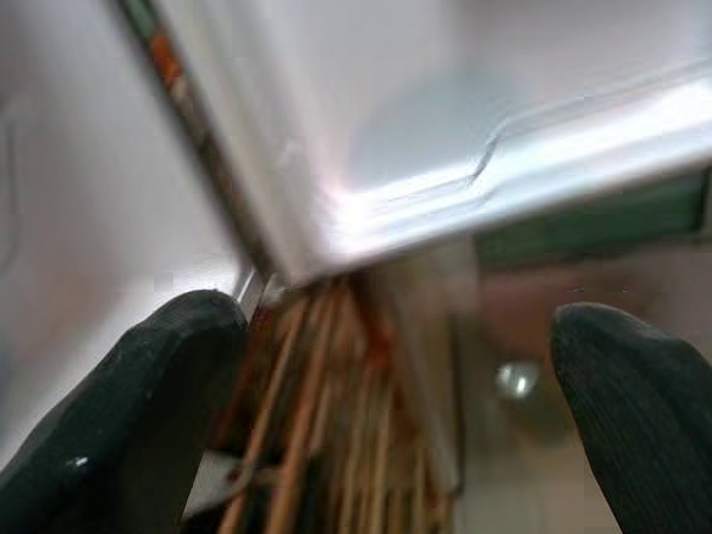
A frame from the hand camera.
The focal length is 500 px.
[INFO] the surface at [0, 169] depth value: 37 centimetres
[INFO] farther item, the surface at [104, 318] vs the surface at [597, 169]: the surface at [104, 318]
[INFO] the surface at [78, 75] depth from viewpoint: 33 centimetres
[INFO] the surface at [597, 169] distance from the surface at [528, 213]: 6 centimetres
[INFO] the surface at [528, 213] observed depth: 33 centimetres
[INFO] the surface at [371, 197] z distance from camera: 37 centimetres
[INFO] the surface at [137, 142] depth: 36 centimetres
[INFO] estimated 3D distance, the surface at [137, 142] to the surface at [0, 169]: 11 centimetres
